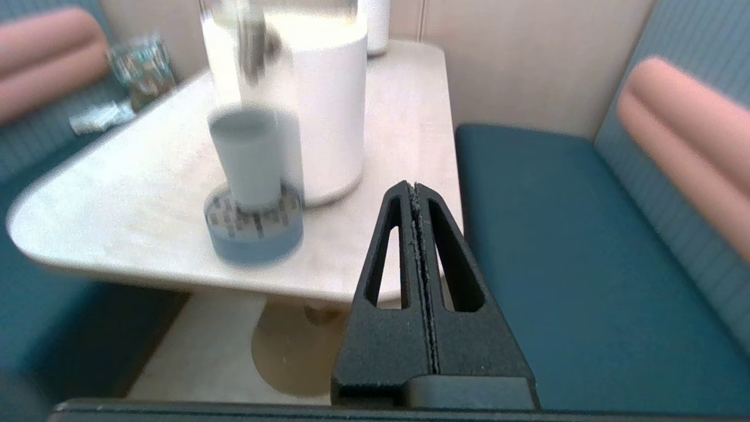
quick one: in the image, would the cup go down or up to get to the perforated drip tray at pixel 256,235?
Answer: Down
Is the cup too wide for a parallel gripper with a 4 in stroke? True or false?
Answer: False
